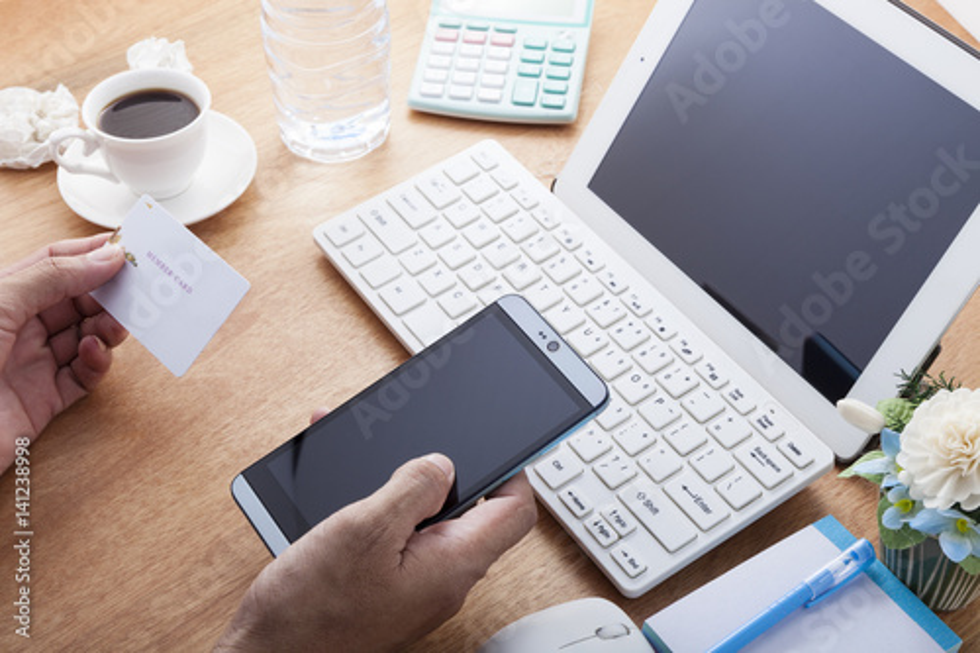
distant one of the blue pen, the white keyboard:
the white keyboard
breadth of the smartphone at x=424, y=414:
3 inches
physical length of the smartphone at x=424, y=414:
6 inches
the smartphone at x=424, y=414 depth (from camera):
28 inches
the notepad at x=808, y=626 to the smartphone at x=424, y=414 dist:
7 inches
